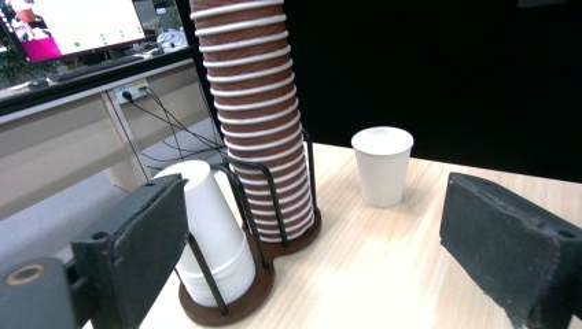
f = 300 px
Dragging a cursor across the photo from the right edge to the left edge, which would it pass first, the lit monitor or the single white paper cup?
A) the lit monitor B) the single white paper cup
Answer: B)
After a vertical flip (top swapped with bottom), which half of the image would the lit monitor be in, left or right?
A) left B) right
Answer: A)
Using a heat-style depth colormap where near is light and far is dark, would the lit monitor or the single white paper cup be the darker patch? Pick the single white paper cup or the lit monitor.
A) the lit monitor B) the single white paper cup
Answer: A)
